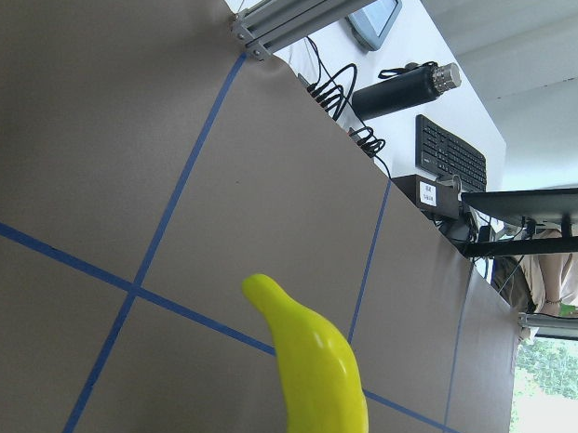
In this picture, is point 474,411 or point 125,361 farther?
point 474,411

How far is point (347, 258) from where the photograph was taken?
0.750m

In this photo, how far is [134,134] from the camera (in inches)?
19.32

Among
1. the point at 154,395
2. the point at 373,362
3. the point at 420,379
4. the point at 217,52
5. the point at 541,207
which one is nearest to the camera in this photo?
the point at 154,395

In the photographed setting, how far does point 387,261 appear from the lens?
0.836 m

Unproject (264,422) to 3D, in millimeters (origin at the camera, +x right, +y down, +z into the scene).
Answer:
(-33, 283, 591)

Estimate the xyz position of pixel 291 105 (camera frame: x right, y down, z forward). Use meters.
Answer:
(0.004, -0.174, 0.678)

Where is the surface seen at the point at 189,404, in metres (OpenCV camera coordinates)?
(-0.118, 0.224, 0.512)

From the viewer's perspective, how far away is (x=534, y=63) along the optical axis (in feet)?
7.122

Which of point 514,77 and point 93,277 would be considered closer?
point 93,277

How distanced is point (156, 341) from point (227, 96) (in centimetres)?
32.9

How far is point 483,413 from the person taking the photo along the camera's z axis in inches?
43.07

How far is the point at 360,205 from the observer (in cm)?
78.8

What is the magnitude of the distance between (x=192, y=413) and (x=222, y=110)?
0.387 meters

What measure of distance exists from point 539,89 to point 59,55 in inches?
92.59

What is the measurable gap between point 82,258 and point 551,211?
1013 mm

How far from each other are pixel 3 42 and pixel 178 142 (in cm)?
19.8

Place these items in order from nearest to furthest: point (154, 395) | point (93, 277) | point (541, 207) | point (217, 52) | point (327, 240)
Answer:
1. point (93, 277)
2. point (154, 395)
3. point (217, 52)
4. point (327, 240)
5. point (541, 207)

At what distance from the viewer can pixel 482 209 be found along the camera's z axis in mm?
1086

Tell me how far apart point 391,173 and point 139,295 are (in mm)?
734

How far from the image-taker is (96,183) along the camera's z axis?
1.496 feet

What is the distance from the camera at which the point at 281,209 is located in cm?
64.6
